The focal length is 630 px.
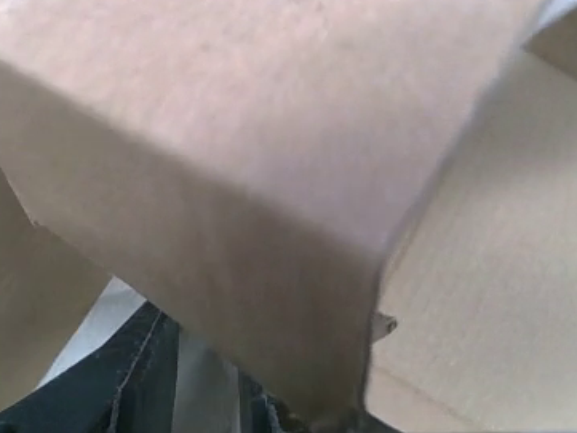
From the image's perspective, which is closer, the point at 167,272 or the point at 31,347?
the point at 167,272

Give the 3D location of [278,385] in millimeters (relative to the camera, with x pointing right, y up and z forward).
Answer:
(-2, -25, 92)

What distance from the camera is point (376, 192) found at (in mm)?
55

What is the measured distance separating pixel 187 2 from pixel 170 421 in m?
0.112

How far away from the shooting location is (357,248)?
0.054m

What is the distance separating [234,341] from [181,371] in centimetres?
7.0

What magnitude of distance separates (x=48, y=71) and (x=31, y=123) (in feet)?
0.040

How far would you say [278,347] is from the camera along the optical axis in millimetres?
78

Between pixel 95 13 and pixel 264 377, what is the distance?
5.6 cm

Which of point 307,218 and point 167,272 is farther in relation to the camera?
point 167,272

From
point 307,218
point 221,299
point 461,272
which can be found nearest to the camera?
point 307,218

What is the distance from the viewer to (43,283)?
0.402ft

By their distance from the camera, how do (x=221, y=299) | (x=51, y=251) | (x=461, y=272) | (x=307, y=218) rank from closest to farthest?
(x=307, y=218), (x=221, y=299), (x=51, y=251), (x=461, y=272)

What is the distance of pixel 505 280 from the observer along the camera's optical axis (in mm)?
166

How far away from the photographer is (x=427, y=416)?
0.155 m

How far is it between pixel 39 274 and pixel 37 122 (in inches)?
2.38

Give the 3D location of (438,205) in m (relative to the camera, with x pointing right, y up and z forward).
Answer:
(0.040, 0.003, 0.169)

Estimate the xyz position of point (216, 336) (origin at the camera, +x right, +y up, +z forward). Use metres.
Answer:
(-0.011, -0.017, 0.090)

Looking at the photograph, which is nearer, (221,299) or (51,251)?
(221,299)

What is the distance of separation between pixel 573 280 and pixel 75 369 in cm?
12.9

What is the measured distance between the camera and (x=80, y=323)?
151mm

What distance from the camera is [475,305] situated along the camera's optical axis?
6.43 inches

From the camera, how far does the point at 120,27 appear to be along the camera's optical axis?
0.060 meters
